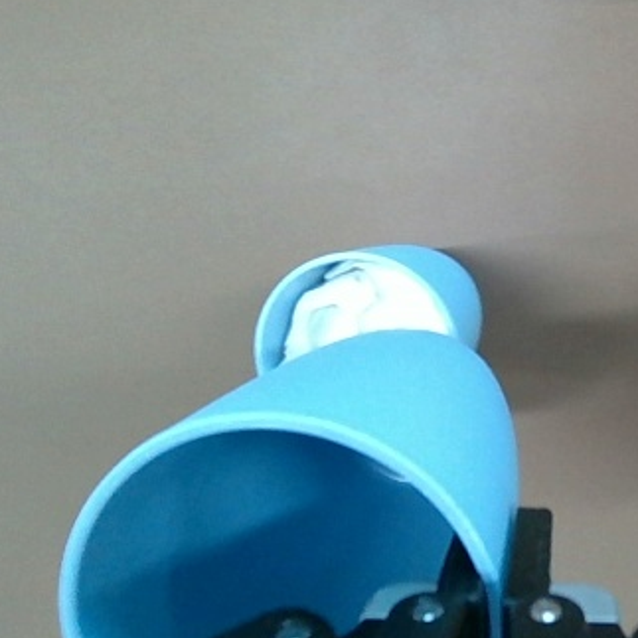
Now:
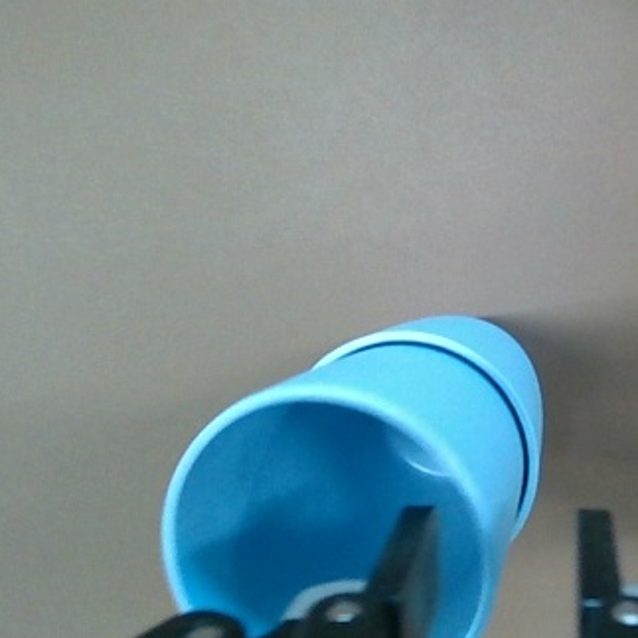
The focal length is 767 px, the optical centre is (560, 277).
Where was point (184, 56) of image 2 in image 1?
[179, 19]
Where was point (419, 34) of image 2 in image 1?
[382, 1]
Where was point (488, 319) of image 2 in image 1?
[443, 250]
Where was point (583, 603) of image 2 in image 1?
on the gripper
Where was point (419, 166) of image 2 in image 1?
[383, 118]
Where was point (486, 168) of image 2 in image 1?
[441, 120]
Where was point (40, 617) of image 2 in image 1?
[68, 499]
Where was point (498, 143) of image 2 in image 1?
[451, 97]
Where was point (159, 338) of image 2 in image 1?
[162, 264]
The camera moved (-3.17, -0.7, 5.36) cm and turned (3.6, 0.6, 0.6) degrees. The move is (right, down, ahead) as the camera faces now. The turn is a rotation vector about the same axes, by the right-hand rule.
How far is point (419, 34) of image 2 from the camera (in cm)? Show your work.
Match in image 1: (382, 1)
Lens distortion: small
With the camera's turn undone = (382, 1) rotated by (-3.6, -0.6, -0.6) degrees = (375, 56)
Disparity in x = 375 − 419 = -44 px
Pixels from centre = 375 − 560 = -185 px
Depth = (focal length × move right − pixels from centre × move ahead) ÷ disparity = (767 × (-3.17) − (-185) × 5.36) ÷ (-44) = (-2431.39 − (-991.6)) ÷ (-44) = -1439.79 ÷ (-44) = 32.7 cm
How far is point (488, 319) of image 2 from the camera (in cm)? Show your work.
Match in image 1: (443, 250)
Lens distortion: small
With the camera's turn undone = (443, 250) rotated by (-3.6, -0.6, -0.6) degrees = (435, 299)
Disparity in x = 435 − 488 = -53 px
Pixels from centre = 435 − 560 = -125 px
Depth = (focal length × move right − pixels from centre × move ahead) ÷ disparity = (767 × (-3.17) − (-125) × 5.36) ÷ (-53) = (-2431.39 − (-670)) ÷ (-53) = -1761.39 ÷ (-53) = 33.2 cm
